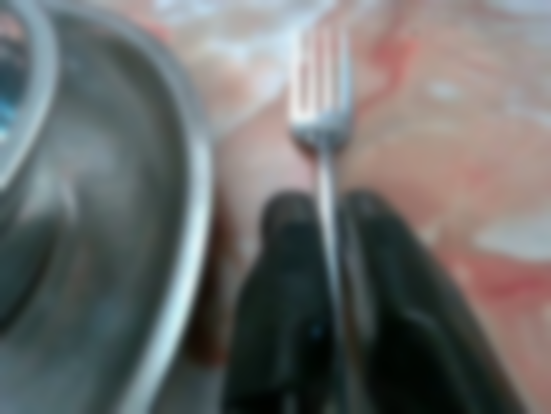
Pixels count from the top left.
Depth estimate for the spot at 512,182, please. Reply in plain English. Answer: It's roughly 11.0 cm from the lens.
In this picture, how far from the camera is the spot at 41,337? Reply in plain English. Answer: 9.1 cm from the camera.
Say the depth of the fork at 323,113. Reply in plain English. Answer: It's about 11.5 cm away.
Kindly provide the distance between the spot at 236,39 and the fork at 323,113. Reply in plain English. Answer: approx 7.0 cm
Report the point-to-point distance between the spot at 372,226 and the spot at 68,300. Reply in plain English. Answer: Just about 8.6 cm.
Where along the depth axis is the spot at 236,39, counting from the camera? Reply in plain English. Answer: That's 15.7 cm.
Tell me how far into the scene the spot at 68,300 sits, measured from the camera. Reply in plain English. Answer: 9.8 cm.
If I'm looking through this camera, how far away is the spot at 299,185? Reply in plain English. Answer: I'd say 11.3 cm.
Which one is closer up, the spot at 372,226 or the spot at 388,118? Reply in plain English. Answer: It's the spot at 372,226.
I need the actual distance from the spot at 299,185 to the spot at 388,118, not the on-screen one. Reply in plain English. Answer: Around 4.8 cm, point to point.
